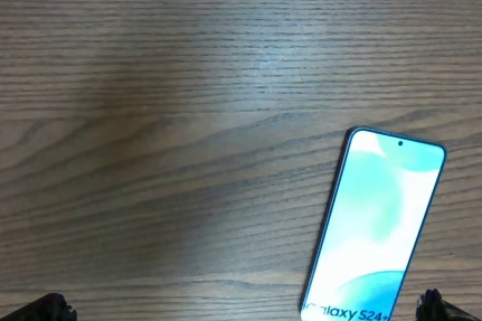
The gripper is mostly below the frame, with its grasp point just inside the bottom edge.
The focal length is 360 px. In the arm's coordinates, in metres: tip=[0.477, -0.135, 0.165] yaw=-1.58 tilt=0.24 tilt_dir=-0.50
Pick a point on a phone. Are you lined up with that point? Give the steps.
Phone: pixel (389, 162)
Spot straight below the gripper: (219, 176)
Offset right in the image ≈ 0.122 m
Offset up in the image ≈ 0.010 m
Image right, in the arm's axes = (cos(yaw), sin(yaw)) = (cos(-1.58), sin(-1.58)) = (-0.009, -1.000)
Image up, in the arm's axes = (-sin(yaw), cos(yaw)) = (1.000, -0.009)
Move = offset right · image right + offset up · image up = 0.122 · (-0.009, -1.000) + 0.010 · (1.000, -0.009) = (0.009, -0.122) m
Target = tip + move = (0.477, -0.135) + (0.009, -0.122) = (0.486, -0.257) m
Distance to move = √(0.009² + (-0.122)²) = 0.122 m
Lined up (within 0.02 m)? 0.122 ≥ 0.02, so no
